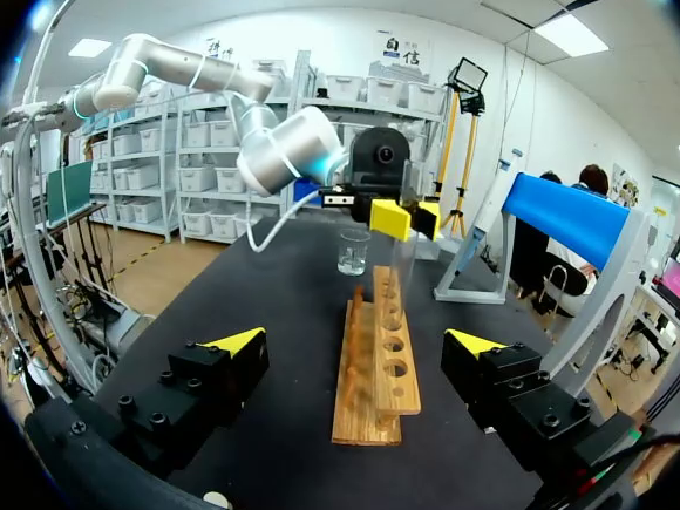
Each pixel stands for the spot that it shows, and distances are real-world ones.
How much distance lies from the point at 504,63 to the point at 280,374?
317.1cm

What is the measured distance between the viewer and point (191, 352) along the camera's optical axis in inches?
2.72

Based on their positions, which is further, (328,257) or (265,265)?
(328,257)

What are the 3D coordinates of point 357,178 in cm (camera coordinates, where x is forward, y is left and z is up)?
(26.7, -1.8, 8.5)

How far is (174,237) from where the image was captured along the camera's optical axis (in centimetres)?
232.0

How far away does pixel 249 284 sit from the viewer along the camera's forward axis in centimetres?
44.5

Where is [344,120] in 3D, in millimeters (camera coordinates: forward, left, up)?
(2038, -22, 1235)

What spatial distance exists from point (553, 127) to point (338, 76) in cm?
257.4

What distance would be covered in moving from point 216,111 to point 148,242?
63.00 inches

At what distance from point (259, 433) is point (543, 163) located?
3.303 meters

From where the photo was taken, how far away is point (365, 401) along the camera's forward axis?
232 millimetres

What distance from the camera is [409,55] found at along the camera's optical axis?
5.815ft

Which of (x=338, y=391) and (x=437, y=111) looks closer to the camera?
(x=338, y=391)

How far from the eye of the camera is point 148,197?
7.804 ft

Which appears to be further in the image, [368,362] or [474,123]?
[474,123]

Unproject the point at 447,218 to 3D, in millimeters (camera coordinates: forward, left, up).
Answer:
(1997, -930, 314)

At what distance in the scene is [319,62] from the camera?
1.888 m

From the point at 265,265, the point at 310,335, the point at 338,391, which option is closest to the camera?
the point at 338,391

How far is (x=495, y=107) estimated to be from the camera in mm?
1864

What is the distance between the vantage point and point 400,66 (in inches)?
72.07

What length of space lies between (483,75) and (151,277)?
3054mm

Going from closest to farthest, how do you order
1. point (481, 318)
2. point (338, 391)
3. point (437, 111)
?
point (338, 391), point (481, 318), point (437, 111)

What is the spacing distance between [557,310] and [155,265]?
292.5cm
